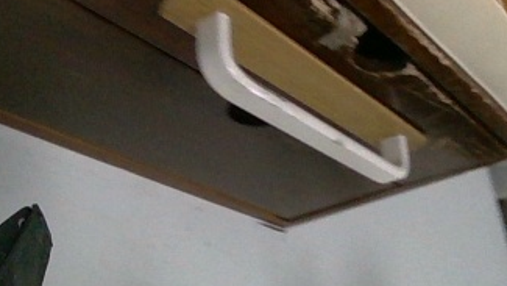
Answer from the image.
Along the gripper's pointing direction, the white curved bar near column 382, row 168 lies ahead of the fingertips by 19 cm.
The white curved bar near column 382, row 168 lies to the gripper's right.
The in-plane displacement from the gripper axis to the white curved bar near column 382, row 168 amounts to 7 cm to the right and 13 cm down.
